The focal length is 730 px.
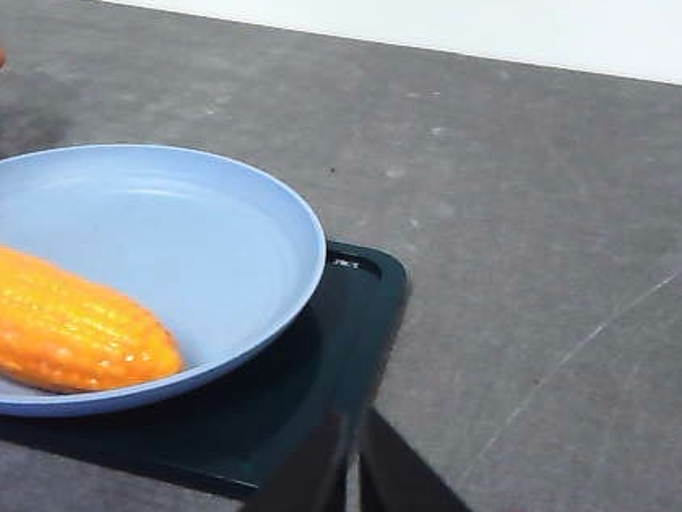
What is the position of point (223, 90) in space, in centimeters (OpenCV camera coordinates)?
(-9.1, -12.8, 56.7)

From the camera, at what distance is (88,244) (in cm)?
36.3

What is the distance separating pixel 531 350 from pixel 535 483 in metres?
0.076

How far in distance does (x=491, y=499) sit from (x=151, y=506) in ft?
0.381

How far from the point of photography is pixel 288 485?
92mm

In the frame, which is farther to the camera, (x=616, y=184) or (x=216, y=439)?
(x=616, y=184)

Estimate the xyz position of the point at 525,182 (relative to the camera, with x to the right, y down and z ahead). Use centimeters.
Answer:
(11.8, -4.7, 46.8)

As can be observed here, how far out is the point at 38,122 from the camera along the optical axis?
49.5 centimetres

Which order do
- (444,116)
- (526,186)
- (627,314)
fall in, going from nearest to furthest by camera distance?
(627,314) < (526,186) < (444,116)

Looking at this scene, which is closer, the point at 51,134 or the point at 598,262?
the point at 598,262

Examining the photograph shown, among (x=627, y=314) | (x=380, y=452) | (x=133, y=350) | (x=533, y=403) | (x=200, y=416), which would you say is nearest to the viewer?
(x=380, y=452)

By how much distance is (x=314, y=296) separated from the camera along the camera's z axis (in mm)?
348

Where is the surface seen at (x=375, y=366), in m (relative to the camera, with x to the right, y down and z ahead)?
(0.015, 0.046, 0.305)

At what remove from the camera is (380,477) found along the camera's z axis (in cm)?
9.4

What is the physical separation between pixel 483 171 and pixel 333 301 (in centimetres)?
18.0

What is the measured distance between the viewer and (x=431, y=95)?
0.591m

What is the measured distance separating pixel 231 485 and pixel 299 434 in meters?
0.033

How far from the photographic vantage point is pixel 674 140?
543 millimetres

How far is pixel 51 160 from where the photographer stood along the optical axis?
1.268ft

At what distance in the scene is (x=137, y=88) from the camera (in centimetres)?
55.8

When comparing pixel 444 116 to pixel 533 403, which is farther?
pixel 444 116

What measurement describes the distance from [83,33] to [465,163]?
0.381 m

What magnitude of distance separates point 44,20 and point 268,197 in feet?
1.429
